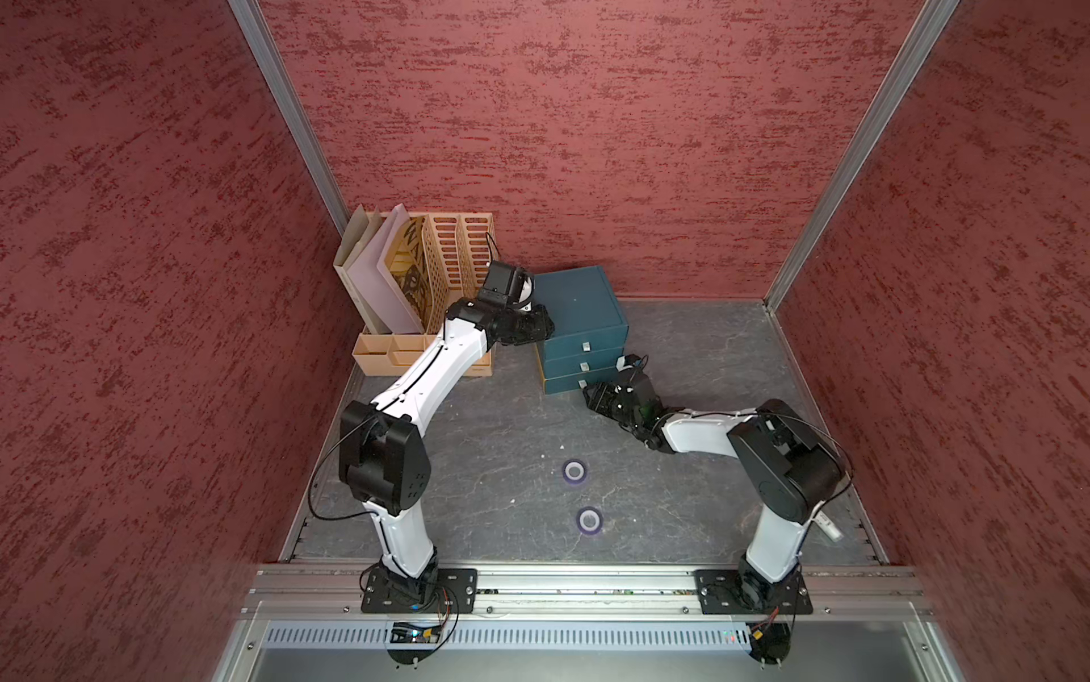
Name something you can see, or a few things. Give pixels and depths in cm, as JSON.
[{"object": "yellow illustrated book", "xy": [403, 263], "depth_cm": 98.7}, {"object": "aluminium base rail", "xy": [515, 594], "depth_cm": 76.9}, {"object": "white perforated cable duct", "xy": [382, 635], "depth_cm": 71.8}, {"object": "beige cardboard folder", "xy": [361, 227], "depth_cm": 97.5}, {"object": "lilac folder", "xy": [362, 269], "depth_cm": 90.1}]
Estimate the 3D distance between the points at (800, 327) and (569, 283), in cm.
68.3
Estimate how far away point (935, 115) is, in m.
0.739
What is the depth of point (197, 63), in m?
0.638
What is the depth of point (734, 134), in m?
0.891
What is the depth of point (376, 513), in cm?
53.6
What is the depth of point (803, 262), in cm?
112.9
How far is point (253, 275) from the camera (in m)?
0.752
